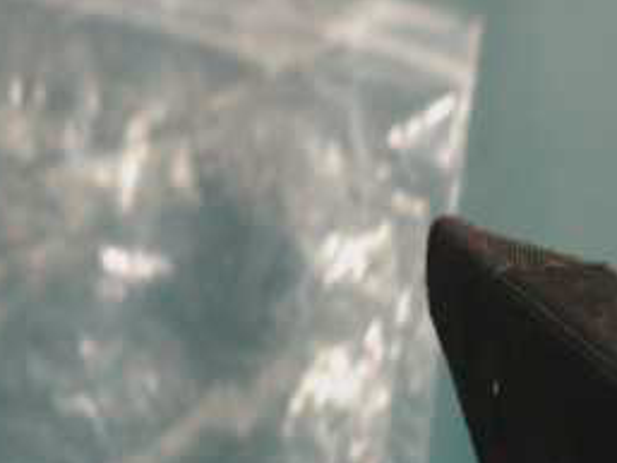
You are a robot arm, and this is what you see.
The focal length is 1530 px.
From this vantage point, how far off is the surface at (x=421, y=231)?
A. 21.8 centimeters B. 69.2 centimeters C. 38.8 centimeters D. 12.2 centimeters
C
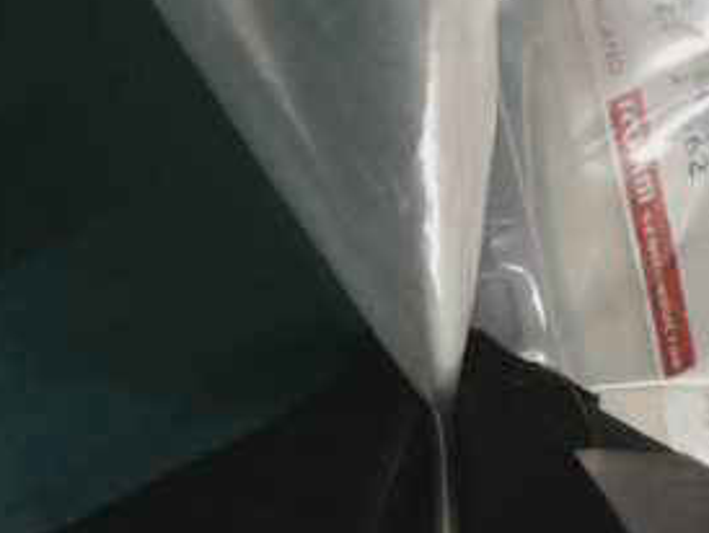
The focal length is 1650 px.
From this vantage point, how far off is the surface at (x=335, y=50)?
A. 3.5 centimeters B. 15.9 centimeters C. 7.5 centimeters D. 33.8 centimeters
B
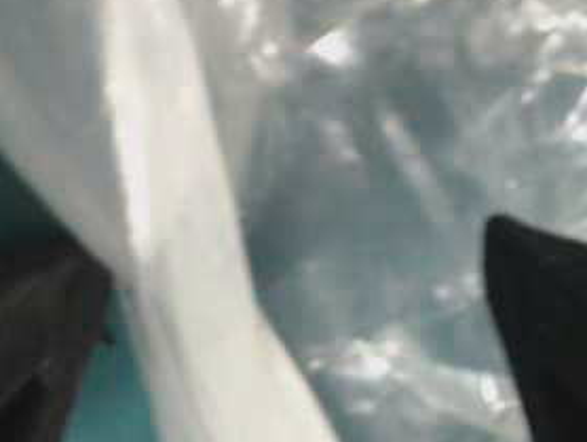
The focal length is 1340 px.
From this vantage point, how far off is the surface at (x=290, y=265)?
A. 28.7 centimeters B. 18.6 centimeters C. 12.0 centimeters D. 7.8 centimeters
B
